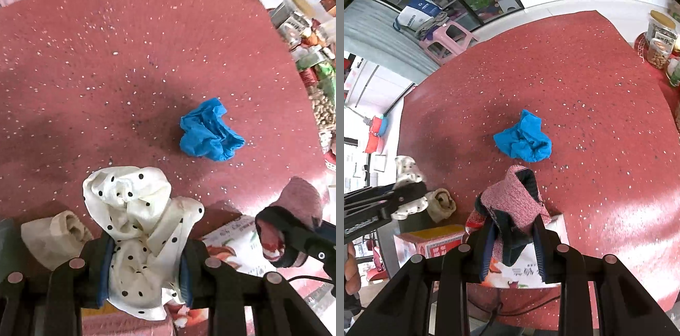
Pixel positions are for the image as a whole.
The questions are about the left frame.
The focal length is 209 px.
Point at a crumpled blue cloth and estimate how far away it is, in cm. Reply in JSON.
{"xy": [208, 130], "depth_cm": 22.5}
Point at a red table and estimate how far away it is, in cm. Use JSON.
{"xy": [81, 76], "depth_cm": 25.9}
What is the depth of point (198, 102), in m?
0.28
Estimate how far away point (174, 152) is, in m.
0.27
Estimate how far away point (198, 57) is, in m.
0.28
